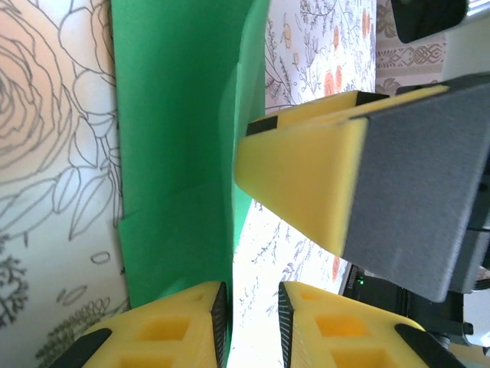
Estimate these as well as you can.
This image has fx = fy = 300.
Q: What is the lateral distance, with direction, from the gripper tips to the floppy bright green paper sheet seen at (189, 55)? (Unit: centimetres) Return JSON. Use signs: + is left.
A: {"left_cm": 2.1}
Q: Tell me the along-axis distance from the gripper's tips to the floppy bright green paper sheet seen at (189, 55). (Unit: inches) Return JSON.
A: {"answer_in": 1.4}
